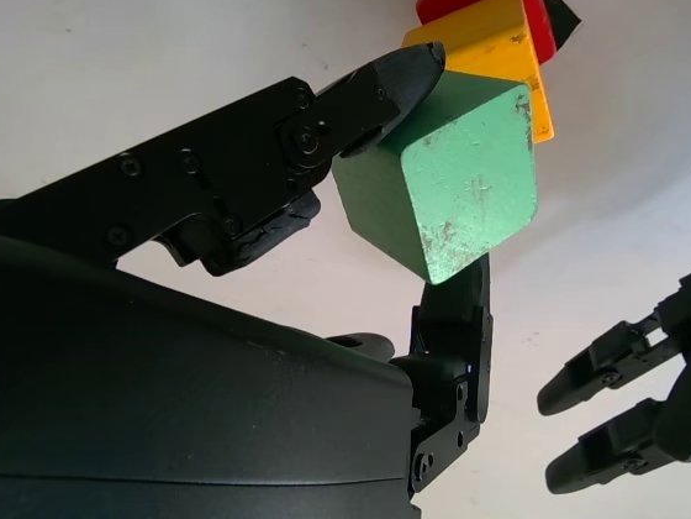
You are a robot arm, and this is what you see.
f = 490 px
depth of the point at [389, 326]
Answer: 423 mm
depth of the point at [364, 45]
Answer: 266 mm
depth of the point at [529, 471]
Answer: 533 mm
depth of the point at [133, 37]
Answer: 298 mm
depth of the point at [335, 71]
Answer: 281 mm
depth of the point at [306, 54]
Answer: 278 mm
